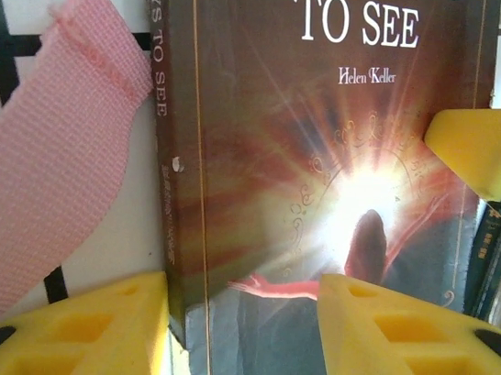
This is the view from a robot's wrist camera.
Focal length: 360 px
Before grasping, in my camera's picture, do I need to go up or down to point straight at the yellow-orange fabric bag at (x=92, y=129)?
I don't see the yellow-orange fabric bag anywhere in the frame.
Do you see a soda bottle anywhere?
No
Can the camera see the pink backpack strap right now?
Yes
